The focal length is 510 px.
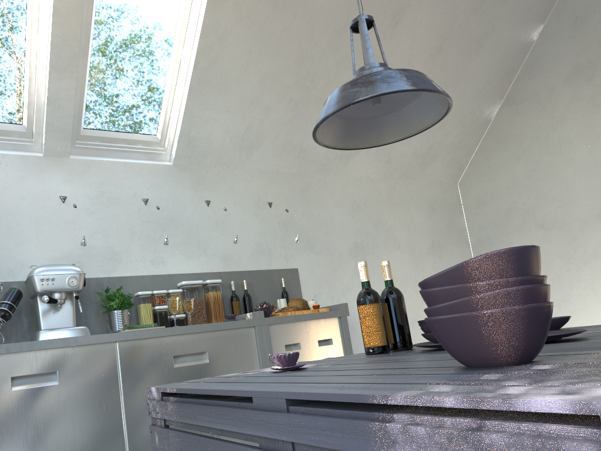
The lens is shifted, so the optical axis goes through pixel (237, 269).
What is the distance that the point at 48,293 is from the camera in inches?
124

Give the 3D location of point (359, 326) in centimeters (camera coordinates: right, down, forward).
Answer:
(111, 53, 470)

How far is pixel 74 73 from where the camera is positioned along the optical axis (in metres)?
3.37

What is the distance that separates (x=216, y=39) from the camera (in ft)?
11.9

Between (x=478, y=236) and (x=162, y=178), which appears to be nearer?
(x=162, y=178)

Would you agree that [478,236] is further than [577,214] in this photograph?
Yes

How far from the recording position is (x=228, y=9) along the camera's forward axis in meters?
3.54

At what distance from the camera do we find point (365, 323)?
187 cm

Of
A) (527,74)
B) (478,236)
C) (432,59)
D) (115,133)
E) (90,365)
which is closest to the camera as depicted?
(90,365)

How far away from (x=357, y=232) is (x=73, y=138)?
2692 mm

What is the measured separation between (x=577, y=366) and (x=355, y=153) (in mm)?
4275

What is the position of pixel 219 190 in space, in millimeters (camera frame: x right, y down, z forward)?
(-141, -652, 4249)

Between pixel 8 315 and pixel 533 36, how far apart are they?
526cm

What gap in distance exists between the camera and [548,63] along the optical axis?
488 cm

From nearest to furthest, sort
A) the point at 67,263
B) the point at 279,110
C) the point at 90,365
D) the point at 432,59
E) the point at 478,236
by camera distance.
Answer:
the point at 90,365 → the point at 67,263 → the point at 279,110 → the point at 432,59 → the point at 478,236

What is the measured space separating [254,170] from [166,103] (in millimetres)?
965

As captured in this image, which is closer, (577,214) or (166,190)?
(166,190)

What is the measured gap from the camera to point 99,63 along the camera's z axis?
3.56 meters

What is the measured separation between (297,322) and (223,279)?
0.73 metres

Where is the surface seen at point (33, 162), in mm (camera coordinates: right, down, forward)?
(-1407, -742, 3561)

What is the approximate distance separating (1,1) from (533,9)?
178 inches

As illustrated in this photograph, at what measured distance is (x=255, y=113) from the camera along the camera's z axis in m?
4.13

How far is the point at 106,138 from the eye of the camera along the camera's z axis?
387cm
